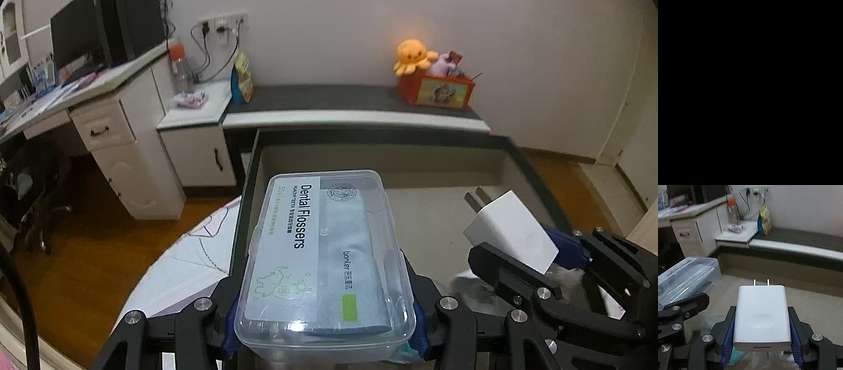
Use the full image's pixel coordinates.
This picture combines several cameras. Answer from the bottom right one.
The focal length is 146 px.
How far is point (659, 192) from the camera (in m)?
1.46
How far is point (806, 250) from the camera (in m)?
0.92
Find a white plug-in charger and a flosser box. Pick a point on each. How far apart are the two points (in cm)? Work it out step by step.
White plug-in charger: at (762, 316), depth: about 10.1 cm
Flosser box: at (680, 283), depth: about 13.4 cm
Difference across the image: about 8.5 cm
Depth difference = 13.4 - 10.1 = 3.3 cm
Total distance = sqrt(difference across the image^2 + depth difference^2) = sqrt(8.5^2 + 3.3^2) = 9.1 cm
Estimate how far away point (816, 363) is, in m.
0.06
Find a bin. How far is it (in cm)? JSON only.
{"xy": [832, 309], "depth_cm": 20.4}
